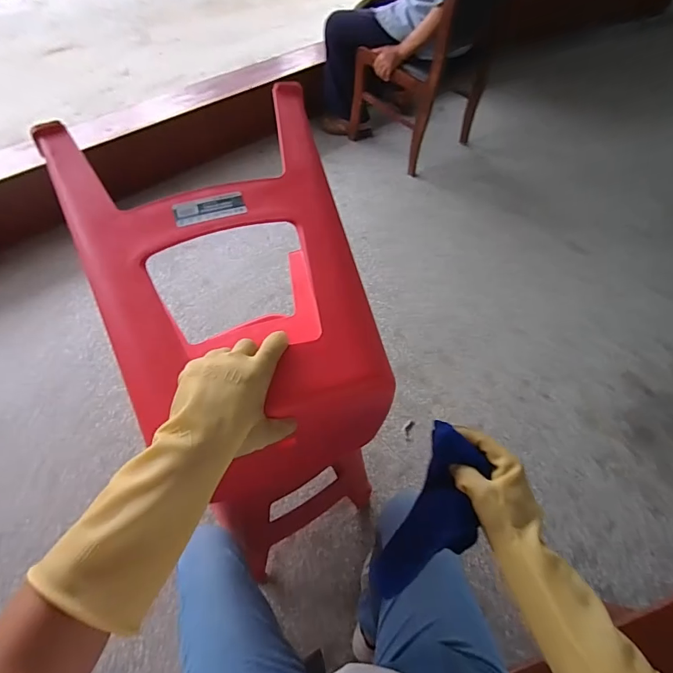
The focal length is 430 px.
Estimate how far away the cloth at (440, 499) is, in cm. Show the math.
Edge pixels: (457, 430), (384, 599)
Physical size ≈ 22.1 cm
Size in the image = sqrt((457 - 384)^2 + (599 - 430)^2) = 184 px
Depth = focal length * physical size / size in the image = 430 * 22.1 / 184 = 51.6 cm
